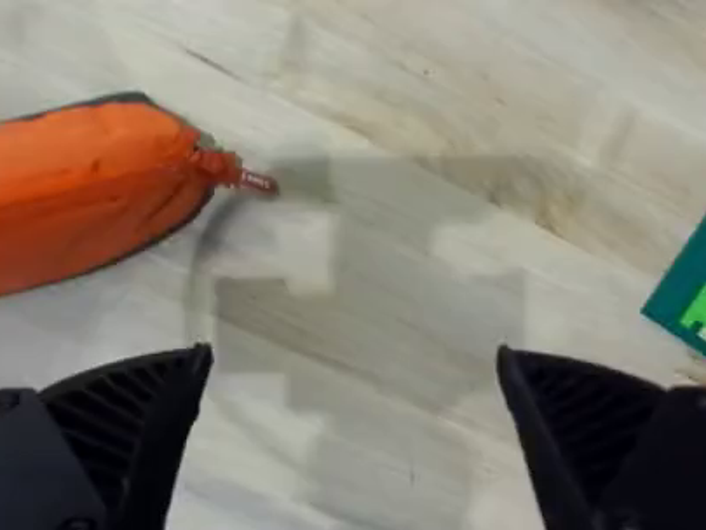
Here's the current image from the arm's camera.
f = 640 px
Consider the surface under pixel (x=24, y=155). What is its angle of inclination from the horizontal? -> approx. 52°
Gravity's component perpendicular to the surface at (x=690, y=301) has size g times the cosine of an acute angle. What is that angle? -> approx. 8°
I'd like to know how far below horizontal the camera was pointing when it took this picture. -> approx. 81°
